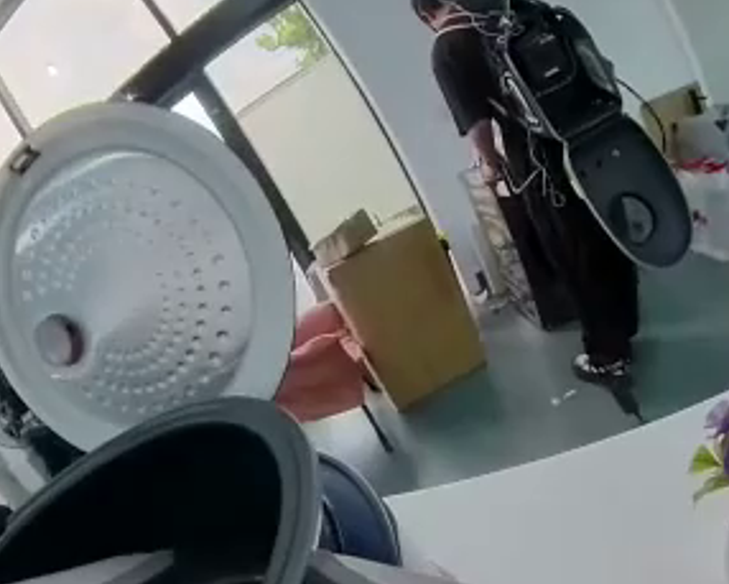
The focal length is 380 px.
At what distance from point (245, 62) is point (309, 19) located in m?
0.552

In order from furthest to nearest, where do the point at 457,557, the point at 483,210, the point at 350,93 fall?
the point at 350,93
the point at 483,210
the point at 457,557

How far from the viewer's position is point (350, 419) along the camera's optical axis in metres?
2.047

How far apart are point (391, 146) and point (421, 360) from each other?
1.642m

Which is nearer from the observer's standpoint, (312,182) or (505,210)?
(505,210)

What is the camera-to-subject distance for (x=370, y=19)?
237.8 centimetres

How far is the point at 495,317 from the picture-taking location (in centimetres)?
238.2

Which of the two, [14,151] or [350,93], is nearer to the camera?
[14,151]

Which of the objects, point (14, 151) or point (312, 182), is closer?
point (14, 151)

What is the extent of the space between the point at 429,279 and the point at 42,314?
168.4 cm

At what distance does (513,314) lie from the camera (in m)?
2.323

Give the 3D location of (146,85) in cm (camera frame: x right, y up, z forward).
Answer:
(-156.1, 170.1, 259.4)

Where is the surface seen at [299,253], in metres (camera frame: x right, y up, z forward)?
(-0.494, 0.307, 3.034)

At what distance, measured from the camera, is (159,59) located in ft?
8.364

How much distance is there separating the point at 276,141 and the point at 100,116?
112.38 inches

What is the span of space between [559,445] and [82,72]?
4.013m

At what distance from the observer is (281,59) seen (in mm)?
2668

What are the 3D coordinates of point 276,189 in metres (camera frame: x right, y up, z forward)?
(-0.636, 0.790, 2.913)

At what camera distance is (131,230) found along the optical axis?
22.7 cm

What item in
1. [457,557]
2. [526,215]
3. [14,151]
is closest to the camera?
[14,151]

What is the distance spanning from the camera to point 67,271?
231 mm

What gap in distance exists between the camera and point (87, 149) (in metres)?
0.208

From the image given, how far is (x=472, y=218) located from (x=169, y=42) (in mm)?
2545
